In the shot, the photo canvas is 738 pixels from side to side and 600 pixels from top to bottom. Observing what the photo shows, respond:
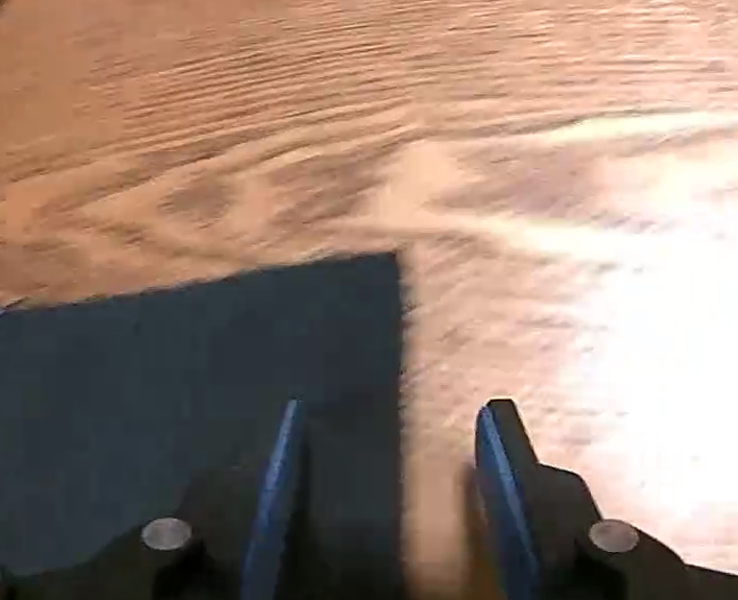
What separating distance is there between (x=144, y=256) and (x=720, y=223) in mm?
197

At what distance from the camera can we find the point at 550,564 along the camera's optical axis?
8.1cm

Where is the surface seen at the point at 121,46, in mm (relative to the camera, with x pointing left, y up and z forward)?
(120, 120, 277)

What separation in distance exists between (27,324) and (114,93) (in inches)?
4.39

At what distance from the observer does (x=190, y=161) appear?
23.7 cm

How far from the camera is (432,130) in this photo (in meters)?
0.21

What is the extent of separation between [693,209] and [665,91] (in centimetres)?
4.3

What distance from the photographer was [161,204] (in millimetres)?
234

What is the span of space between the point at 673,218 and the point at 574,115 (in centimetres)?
4.7

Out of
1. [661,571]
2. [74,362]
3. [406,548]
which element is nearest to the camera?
[661,571]

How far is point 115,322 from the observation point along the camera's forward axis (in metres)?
0.22

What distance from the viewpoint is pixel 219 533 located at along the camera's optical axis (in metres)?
0.09

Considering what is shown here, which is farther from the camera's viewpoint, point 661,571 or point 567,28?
point 567,28

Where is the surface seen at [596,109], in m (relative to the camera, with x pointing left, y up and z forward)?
(-0.074, 0.061, 0.192)

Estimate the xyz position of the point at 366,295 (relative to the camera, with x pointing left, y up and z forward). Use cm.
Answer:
(0.1, 0.1, 19.6)

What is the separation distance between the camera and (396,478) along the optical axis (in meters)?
0.18

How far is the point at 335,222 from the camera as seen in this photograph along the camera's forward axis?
0.21 meters

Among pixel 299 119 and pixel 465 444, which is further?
pixel 299 119

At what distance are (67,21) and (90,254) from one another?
159 millimetres

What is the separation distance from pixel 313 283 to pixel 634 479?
0.369 ft

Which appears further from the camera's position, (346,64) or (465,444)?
(346,64)

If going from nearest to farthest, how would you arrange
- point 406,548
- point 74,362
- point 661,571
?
point 661,571
point 406,548
point 74,362

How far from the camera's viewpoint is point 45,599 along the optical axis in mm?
75
